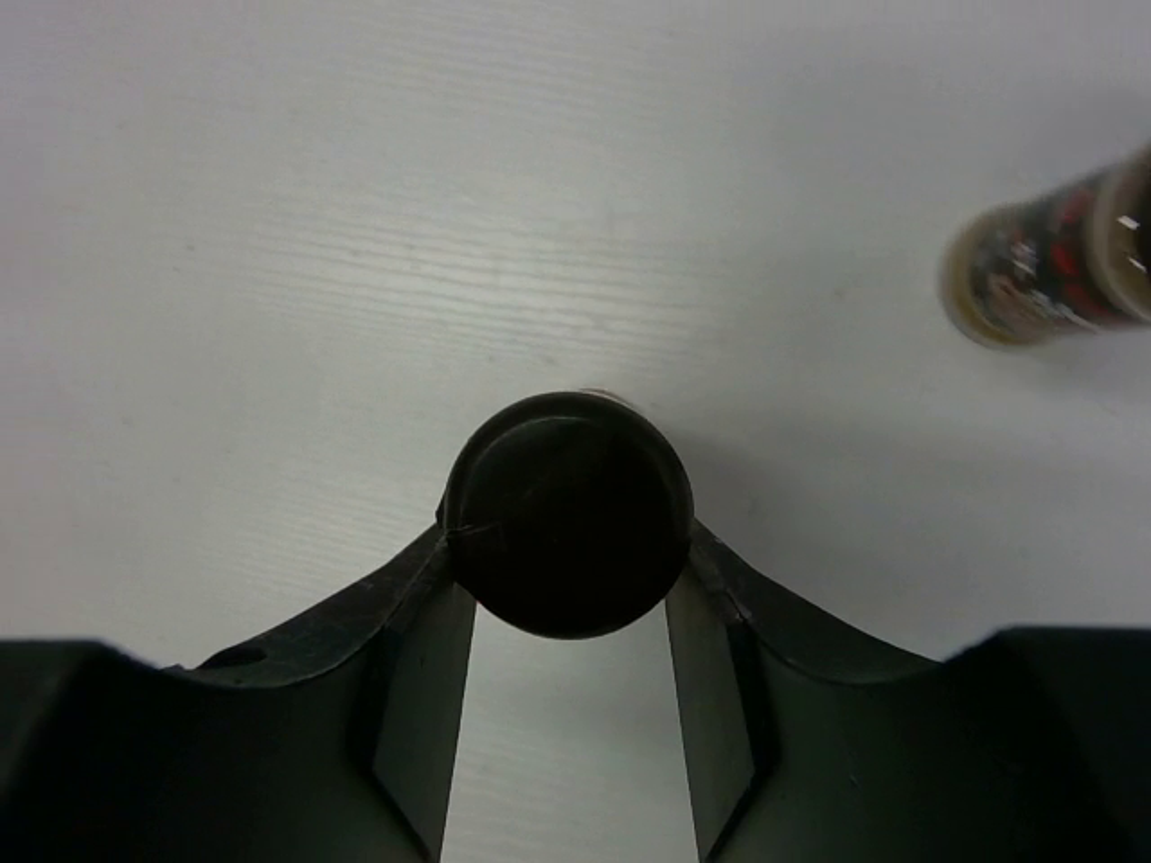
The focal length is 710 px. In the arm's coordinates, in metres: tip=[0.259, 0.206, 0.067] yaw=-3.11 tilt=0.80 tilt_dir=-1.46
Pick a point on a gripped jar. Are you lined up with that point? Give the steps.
Gripped jar: pixel (567, 506)
Where the gripper would land, going straight down: (569, 527)
Gap right in the image ≈ 0.003 m
Gap up in the image ≈ 0.011 m
Image right, in the arm's axes = (cos(yaw), sin(yaw)) = (cos(-3.11), sin(-3.11)) = (-1.000, -0.032)
Image up, in the arm's axes = (-sin(yaw), cos(yaw)) = (0.032, -1.000)
Move = gap right × image right + gap up × image up = 0.003 × (-1.000, -0.032) + 0.011 × (0.032, -1.000) = (-0.003, -0.011) m
New position = tip + move = (0.259, 0.206) + (-0.003, -0.011) = (0.256, 0.195) m
Length of the move = √((-0.003)² + (-0.011)²) = 0.011 m
Lined up (within 0.02 m)? 0.011 < 0.02, so yes
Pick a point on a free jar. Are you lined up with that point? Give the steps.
Free jar: pixel (1052, 270)
Where the gripper would land, going straight down: (569, 527)
Gap right in the image ≈ 0.104 m
Gap up in the image ≈ 0.054 m
Image right, in the arm's axes = (cos(yaw), sin(yaw)) = (cos(-3.11), sin(-3.11)) = (-1.000, -0.032)
Image up, in the arm's axes = (-sin(yaw), cos(yaw)) = (0.032, -1.000)
Move = gap right × image right + gap up × image up = 0.104 × (-1.000, -0.032) + 0.054 × (0.032, -1.000) = (-0.102, -0.057) m
New position = tip + move = (0.259, 0.206) + (-0.102, -0.057) = (0.157, 0.149) m
Length of the move = √((-0.102)² + (-0.057)²) = 0.117 m
Lined up (within 0.02 m)? 0.117 ≥ 0.02, so no
